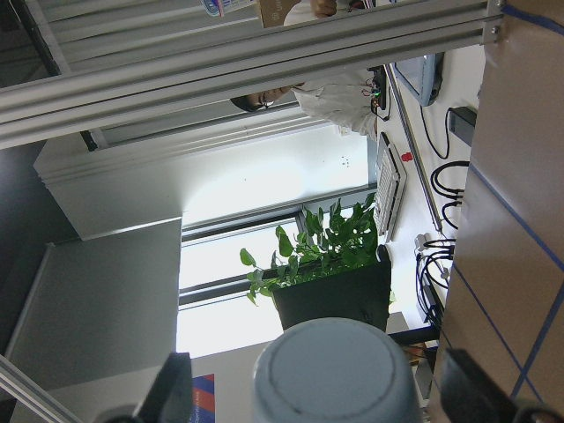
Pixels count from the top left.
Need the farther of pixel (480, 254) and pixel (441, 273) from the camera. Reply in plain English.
Measured from the camera, the farther of pixel (480, 254) and pixel (441, 273) is pixel (441, 273).

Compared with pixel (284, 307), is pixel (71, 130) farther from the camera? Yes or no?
no

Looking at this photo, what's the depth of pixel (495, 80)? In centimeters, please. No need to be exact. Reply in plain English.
From the lens, pixel (495, 80) is about 53 cm away.

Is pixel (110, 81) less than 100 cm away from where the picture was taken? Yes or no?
yes

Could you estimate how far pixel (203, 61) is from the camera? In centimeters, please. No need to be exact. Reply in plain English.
Looking through the camera, pixel (203, 61) is about 47 cm away.

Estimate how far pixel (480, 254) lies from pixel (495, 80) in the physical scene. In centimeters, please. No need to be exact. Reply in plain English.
From pixel (495, 80) to pixel (480, 254) it is 29 cm.

